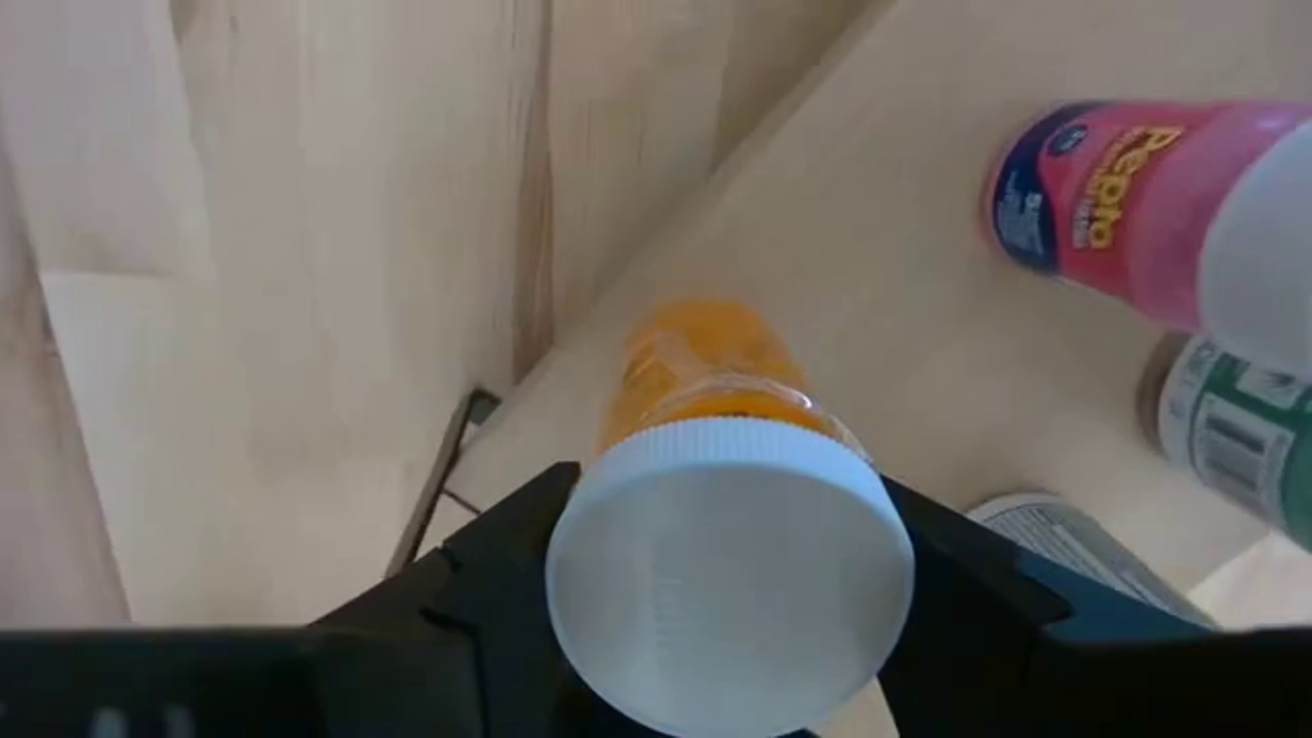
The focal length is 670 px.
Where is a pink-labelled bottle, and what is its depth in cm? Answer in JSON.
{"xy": [1151, 193], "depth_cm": 10.7}
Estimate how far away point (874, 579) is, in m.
0.07
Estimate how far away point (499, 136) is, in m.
0.18
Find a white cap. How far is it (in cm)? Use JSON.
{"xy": [730, 564], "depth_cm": 7.3}
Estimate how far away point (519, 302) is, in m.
0.20
